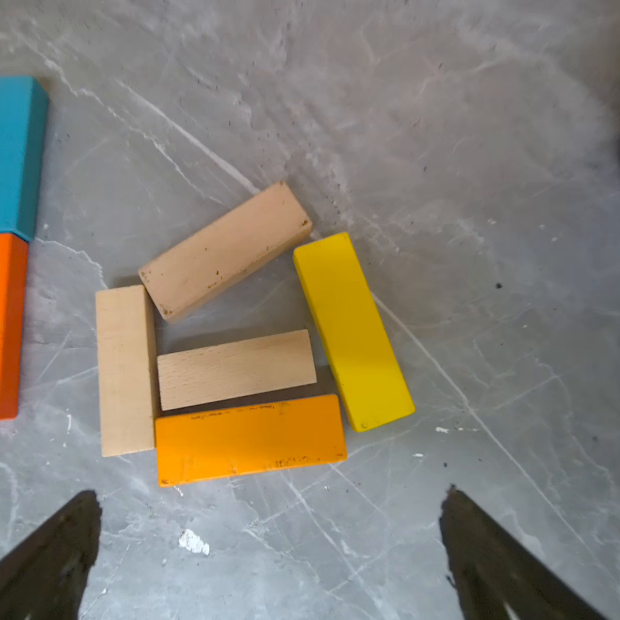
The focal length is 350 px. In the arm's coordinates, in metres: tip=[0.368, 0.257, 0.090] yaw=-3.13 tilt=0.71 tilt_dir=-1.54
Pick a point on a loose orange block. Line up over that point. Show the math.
Loose orange block: pixel (250, 440)
Where the gripper would land: (266, 467)
Error right in the image ~ -0.008 m
Error up in the image ~ 0.011 m
Image right, in the arm's axes = (cos(yaw), sin(yaw)) = (cos(-3.13), sin(-3.13)) = (-1.000, -0.012)
Image up, in the arm's axes = (-sin(yaw), cos(yaw)) = (0.012, -1.000)
Move = error right * image right + error up * image up = -0.008 * (-1.000, -0.012) + 0.011 * (0.012, -1.000) = (0.008, -0.011) m
Goal = tip + move = (0.368, 0.257) + (0.008, -0.011) = (0.376, 0.246) m
Length of the move = sqrt(0.008**2 + (-0.011)**2) = 0.014 m
Already lined up (within 0.02 m)? 0.014 < 0.02, so yes
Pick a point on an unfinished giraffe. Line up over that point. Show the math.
Unfinished giraffe: pixel (5, 155)
Where the gripper would land: (266, 467)
Error right in the image ~ -0.149 m
Error up in the image ~ 0.152 m
Image right, in the arm's axes = (cos(yaw), sin(yaw)) = (cos(-3.13), sin(-3.13)) = (-1.000, -0.012)
Image up, in the arm's axes = (-sin(yaw), cos(yaw)) = (0.012, -1.000)
Move = error right * image right + error up * image up = -0.149 * (-1.000, -0.012) + 0.152 * (0.012, -1.000) = (0.151, -0.150) m
Goal = tip + move = (0.368, 0.257) + (0.151, -0.150) = (0.519, 0.107) m
Length of the move = sqrt(0.151**2 + (-0.150)**2) = 0.213 m
Already lined up (within 0.02 m)? 0.213 >= 0.02, so no
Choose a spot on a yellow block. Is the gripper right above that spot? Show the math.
Yellow block: pixel (352, 330)
Where the gripper would land: (266, 467)
Error right in the image ~ 0.043 m
Error up in the image ~ 0.062 m
Image right, in the arm's axes = (cos(yaw), sin(yaw)) = (cos(-3.13), sin(-3.13)) = (-1.000, -0.012)
Image up, in the arm's axes = (-sin(yaw), cos(yaw)) = (0.012, -1.000)
Move = error right * image right + error up * image up = 0.043 * (-1.000, -0.012) + 0.062 * (0.012, -1.000) = (-0.042, -0.063) m
Goal = tip + move = (0.368, 0.257) + (-0.042, -0.063) = (0.326, 0.194) m
Length of the move = sqrt((-0.042)**2 + (-0.063)**2) = 0.076 m
Lined up (within 0.02 m)? 0.076 >= 0.02, so no
